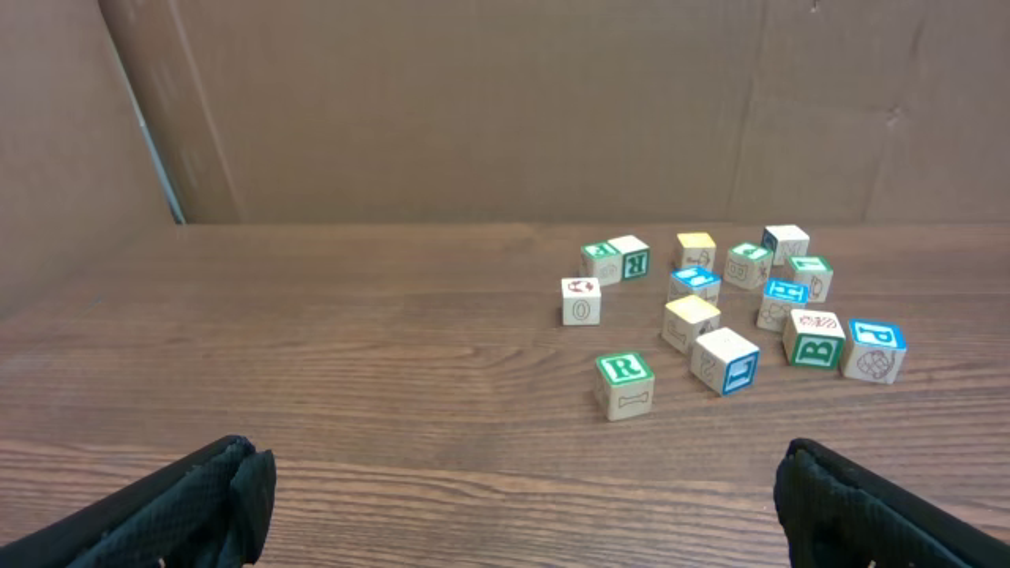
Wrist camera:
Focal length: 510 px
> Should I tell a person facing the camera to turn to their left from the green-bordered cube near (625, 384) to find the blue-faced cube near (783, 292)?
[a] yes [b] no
[a] yes
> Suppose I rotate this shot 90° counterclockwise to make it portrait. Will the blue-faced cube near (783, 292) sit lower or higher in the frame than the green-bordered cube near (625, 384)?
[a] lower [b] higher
[b] higher
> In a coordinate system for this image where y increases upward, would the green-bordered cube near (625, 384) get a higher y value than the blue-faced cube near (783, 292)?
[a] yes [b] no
[b] no
